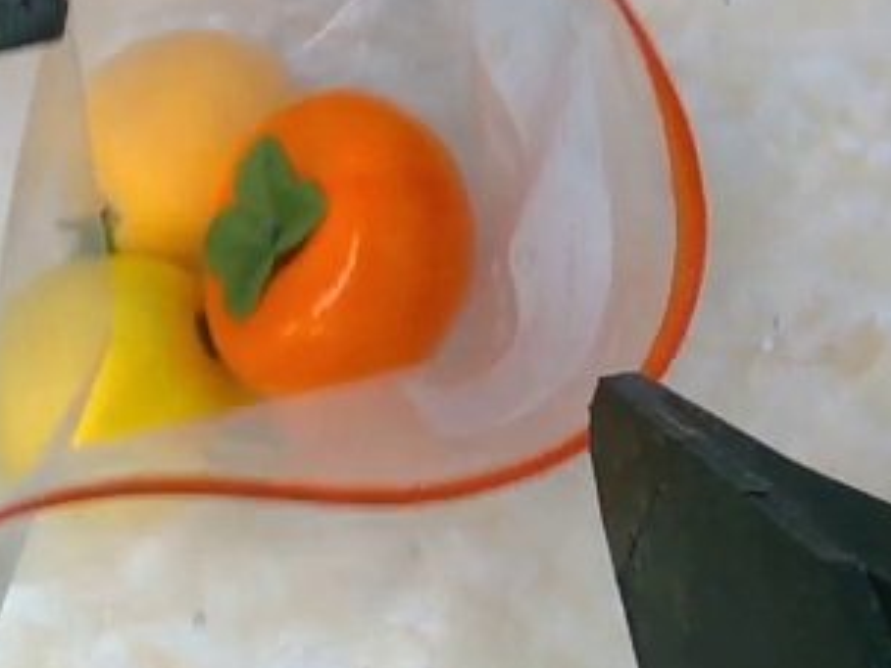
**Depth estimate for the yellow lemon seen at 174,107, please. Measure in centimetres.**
35.9 cm

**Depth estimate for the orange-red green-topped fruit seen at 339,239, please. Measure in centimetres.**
29.1 cm

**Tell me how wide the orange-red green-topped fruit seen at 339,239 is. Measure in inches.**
2.9 in

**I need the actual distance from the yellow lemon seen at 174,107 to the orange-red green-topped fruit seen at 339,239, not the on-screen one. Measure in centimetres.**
9.3 cm

